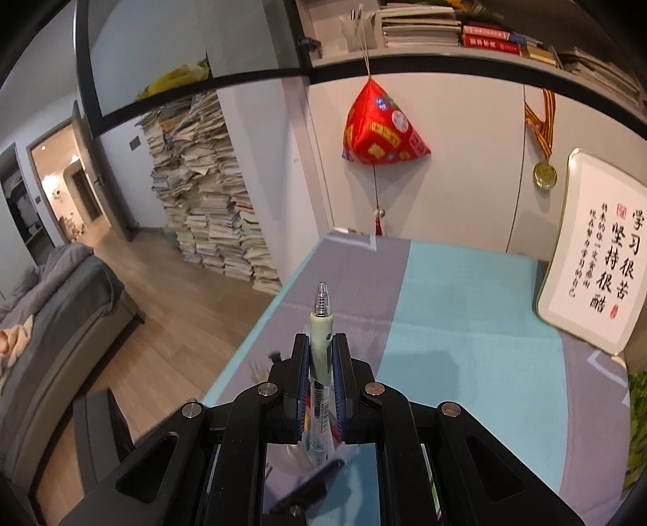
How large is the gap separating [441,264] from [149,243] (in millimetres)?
2604

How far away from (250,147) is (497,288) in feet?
2.22

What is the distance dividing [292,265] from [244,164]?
1.281 ft

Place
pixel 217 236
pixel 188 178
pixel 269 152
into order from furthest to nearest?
1. pixel 217 236
2. pixel 188 178
3. pixel 269 152

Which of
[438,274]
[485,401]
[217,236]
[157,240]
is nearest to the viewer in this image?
[485,401]

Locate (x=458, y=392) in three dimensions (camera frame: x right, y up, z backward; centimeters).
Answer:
(14.6, -12.4, -21.6)

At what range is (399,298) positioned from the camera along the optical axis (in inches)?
13.12

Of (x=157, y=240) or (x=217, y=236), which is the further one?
(x=157, y=240)

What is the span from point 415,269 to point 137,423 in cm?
117.6

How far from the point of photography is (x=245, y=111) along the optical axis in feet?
1.77

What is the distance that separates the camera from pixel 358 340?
11.70 inches

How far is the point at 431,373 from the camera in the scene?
242mm

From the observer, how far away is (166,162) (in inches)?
38.78

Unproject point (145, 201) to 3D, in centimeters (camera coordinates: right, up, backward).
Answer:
(-177.7, 75.1, -197.0)

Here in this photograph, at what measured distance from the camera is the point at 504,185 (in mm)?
432

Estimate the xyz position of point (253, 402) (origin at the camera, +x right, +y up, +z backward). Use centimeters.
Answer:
(-2.1, -3.9, -6.7)

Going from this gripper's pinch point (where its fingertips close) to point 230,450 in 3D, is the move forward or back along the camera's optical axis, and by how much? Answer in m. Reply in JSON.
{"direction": "back", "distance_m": 0.082}

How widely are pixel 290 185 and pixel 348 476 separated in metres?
0.66

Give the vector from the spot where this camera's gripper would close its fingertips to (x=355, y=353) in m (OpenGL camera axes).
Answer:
(0.039, -0.055, -0.154)

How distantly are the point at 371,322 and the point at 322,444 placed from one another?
20.1 centimetres

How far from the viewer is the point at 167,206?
1.23 meters

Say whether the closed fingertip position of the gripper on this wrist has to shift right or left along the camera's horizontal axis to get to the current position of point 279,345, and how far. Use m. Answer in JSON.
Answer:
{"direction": "left", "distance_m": 0.056}

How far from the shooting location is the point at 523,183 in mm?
400

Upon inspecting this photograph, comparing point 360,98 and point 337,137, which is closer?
point 360,98

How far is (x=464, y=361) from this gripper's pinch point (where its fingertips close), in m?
0.21

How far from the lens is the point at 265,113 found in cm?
52.5

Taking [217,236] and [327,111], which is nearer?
[327,111]
